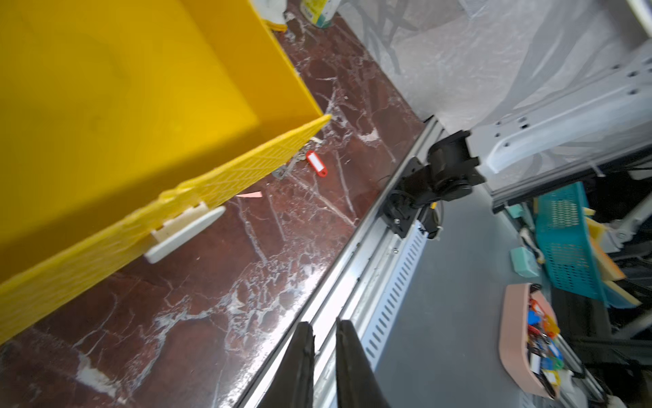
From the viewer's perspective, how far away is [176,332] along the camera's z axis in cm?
23.0

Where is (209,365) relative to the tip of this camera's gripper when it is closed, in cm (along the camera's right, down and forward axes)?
(-11.9, 10.6, 14.0)

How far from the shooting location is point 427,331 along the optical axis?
39.6 centimetres

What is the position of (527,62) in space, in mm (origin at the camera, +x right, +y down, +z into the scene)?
(453, -292, 506)

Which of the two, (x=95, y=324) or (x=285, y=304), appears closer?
(x=95, y=324)

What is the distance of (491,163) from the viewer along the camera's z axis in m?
0.338

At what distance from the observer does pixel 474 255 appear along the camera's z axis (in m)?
0.543

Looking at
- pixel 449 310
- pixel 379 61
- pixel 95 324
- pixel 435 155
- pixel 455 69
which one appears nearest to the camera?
pixel 95 324

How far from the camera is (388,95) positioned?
0.586 m

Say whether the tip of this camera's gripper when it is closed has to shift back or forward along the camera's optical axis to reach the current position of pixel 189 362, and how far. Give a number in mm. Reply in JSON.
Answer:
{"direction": "forward", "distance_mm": 133}

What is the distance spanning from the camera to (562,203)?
0.697 m

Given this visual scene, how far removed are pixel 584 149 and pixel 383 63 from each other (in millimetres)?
532

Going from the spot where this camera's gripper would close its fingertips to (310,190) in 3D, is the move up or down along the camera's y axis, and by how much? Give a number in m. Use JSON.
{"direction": "up", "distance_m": 0.069}

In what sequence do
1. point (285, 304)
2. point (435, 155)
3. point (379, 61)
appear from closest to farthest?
1. point (285, 304)
2. point (435, 155)
3. point (379, 61)

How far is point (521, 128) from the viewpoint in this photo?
0.307 meters

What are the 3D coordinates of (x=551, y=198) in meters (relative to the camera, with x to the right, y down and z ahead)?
(0.735, -0.014, 0.737)

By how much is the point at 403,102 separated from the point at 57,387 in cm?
72.1

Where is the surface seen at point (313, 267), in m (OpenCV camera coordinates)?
(-0.015, 0.087, 0.329)

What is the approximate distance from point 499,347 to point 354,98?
582mm

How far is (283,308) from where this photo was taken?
289 mm

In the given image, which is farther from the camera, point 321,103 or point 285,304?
point 321,103

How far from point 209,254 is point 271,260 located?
74 mm

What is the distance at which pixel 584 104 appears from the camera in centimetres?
26.6

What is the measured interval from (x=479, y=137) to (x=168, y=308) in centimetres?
45.4

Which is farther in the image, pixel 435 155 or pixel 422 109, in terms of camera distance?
pixel 422 109

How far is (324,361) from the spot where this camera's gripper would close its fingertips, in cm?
24.2

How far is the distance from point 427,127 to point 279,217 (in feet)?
1.674
